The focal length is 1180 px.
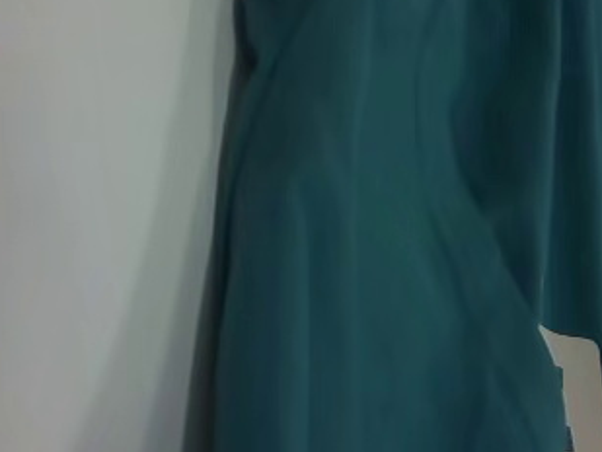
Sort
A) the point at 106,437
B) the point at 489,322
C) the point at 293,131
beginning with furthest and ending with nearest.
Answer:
1. the point at 489,322
2. the point at 293,131
3. the point at 106,437

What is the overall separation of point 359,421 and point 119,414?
7.1 cm

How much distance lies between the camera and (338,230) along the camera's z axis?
0.773ft

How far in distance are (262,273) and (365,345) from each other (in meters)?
0.047

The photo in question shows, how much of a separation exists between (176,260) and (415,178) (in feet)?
0.344

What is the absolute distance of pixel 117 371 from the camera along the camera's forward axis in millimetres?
199

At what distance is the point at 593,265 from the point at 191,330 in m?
0.225

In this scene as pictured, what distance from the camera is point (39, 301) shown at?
0.186m

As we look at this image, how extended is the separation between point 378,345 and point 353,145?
0.049 m

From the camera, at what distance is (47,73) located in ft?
0.648

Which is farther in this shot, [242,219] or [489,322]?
[489,322]

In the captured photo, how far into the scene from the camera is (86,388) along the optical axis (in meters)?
0.191

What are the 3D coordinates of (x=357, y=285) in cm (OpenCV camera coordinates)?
(1.2, 1.3, 25.6)

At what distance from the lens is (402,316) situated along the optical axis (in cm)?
28.3

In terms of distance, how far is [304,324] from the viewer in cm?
22.8

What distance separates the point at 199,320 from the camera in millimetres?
221

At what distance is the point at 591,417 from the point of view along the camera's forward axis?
37.9cm

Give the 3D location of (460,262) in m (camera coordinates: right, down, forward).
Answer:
(0.043, 0.010, 0.314)

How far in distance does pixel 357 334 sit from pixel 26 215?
0.088 m

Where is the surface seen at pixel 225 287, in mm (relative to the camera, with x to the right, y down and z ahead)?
(-15, 12, 230)

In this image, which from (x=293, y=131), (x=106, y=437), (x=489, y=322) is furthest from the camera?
(x=489, y=322)

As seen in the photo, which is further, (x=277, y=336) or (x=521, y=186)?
(x=521, y=186)

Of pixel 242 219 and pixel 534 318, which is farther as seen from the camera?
pixel 534 318
